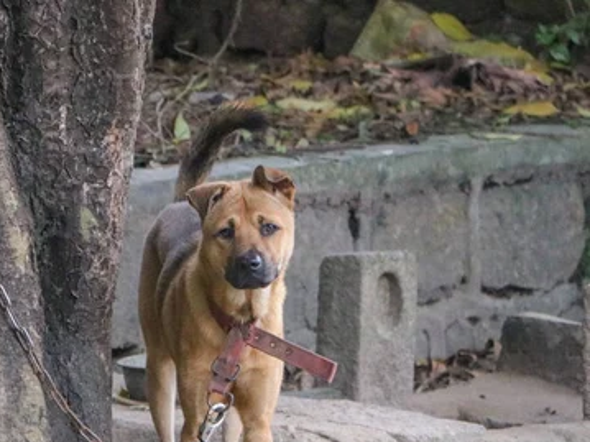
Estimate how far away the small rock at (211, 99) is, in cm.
1885.4
